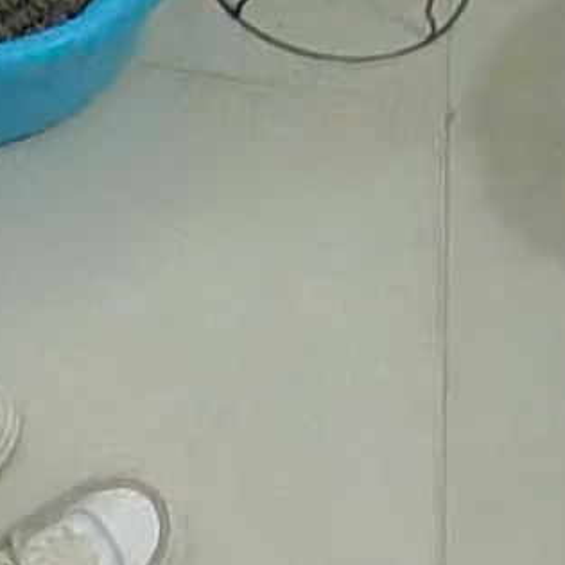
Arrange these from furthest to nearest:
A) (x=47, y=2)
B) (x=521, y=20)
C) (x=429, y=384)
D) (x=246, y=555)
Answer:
(x=521, y=20), (x=47, y=2), (x=429, y=384), (x=246, y=555)

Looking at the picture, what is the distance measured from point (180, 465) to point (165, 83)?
0.37m

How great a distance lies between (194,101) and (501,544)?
1.534 ft

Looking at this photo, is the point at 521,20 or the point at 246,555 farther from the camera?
the point at 521,20

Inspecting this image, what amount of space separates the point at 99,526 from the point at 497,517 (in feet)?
0.99

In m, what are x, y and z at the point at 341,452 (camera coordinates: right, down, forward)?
(0.044, 0.128, 0.870)

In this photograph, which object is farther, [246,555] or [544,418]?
[544,418]

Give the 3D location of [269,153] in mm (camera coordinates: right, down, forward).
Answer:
(-12, -119, 1021)

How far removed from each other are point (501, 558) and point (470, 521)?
1.27 inches

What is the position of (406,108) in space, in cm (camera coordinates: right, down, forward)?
(11.6, -16.4, 104.1)

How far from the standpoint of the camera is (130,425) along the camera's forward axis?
88.3 cm

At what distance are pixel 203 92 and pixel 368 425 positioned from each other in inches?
14.02

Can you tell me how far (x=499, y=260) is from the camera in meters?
0.98

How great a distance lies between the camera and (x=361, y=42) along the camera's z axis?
107.0cm

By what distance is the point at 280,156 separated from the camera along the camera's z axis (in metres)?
1.02

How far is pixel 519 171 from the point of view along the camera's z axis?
102.8 cm

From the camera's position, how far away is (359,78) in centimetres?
106.0

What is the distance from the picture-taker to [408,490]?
0.85 meters

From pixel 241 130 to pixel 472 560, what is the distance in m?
0.42

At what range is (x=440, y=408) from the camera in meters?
0.90

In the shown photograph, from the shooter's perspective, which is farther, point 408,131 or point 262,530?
point 408,131

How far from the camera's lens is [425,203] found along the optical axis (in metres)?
1.00

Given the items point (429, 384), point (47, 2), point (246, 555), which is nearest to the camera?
point (246, 555)
